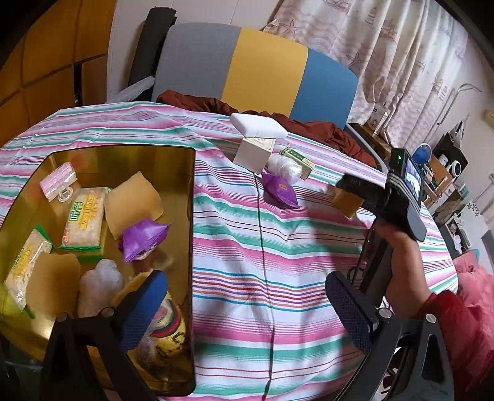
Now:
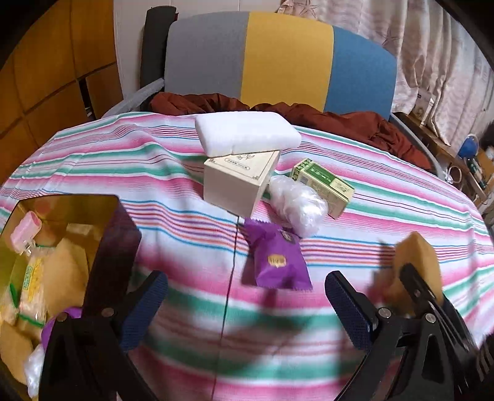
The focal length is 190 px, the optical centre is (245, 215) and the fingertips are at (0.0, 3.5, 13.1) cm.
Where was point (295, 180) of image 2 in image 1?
[283, 156]
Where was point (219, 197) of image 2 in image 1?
[244, 160]
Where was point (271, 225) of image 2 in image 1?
[275, 174]
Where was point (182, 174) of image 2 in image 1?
[215, 147]
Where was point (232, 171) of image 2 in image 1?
[257, 144]
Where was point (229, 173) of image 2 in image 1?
[256, 145]
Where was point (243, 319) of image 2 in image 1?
[269, 218]
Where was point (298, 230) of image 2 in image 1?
[288, 179]
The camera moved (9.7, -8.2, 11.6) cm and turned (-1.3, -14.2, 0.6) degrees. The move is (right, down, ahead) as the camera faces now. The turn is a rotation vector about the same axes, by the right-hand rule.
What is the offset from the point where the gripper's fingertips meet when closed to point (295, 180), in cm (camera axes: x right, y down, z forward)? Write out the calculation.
Match in image 1: (283, 156)
Lens distortion: small
With the camera's turn undone = (283, 156) rotated by (1.3, 14.2, -0.6) degrees = (335, 145)
Shift in x = 335 - 295 = 40 px
Pixels from centre = 335 - 245 = 90 px
Depth = (focal length * move right - pixels from centre * move ahead) / shift = (190 * 9.7 - 90 * 11.6) / 40 = (1843 - 1044) / 40 = 799 / 40 = 20.0 cm
Right of the camera ~ 5.4 cm
Down from the camera ~ -3.8 cm
From the fingertips = (right, down, depth) - fingertips = (5.4, -3.8, 20.0) - (0.0, 3.5, 13.1) = (5.4, -7.3, 6.9) cm
Would closing now pinch that exact spot? no
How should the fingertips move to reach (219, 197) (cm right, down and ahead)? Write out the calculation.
Match in image 1: (244, 160)
Lens distortion: small
With the camera's turn undone = (244, 160) rotated by (1.3, 14.2, -0.6) degrees = (292, 153)
Shift in x = 292 - 219 = 73 px
Pixels from centre = 292 - 245 = 47 px
Depth = (focal length * move right - pixels from centre * move ahead) / shift = (190 * 9.7 - 47 * 11.6) / 73 = (1843 - 545.2) / 73 = 1297.8 / 73 = 17.8 cm
Right of the camera = (x - centre x) * depth / focal length = (219 - 245) * 17.8 / 190 = -2.4 cm
Down from the camera = (y - centre y) * depth / focal length = (197 - 215) * 17.8 / 190 = -1.7 cm
From the fingertips = (right, down, depth) - fingertips = (-2.4, -1.7, 17.8) - (0.0, 3.5, 13.1) = (-2.4, -5.2, 4.7) cm
Would closing now pinch that exact spot? no
